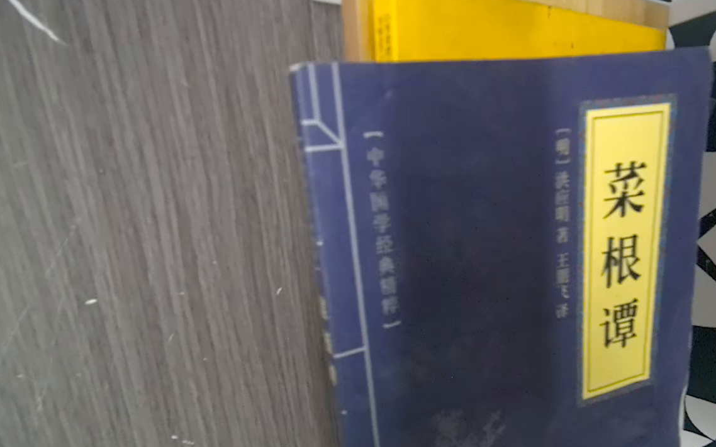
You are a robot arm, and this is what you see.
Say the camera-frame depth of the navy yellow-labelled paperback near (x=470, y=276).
121 mm
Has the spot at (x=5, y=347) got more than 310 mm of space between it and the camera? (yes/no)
no
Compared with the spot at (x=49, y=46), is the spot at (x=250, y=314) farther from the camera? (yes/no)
yes
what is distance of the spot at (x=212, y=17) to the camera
160 mm
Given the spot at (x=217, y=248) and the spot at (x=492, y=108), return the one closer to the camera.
the spot at (x=492, y=108)
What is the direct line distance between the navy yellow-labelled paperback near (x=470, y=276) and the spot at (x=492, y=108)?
45 mm
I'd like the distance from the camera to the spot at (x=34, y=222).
139 mm
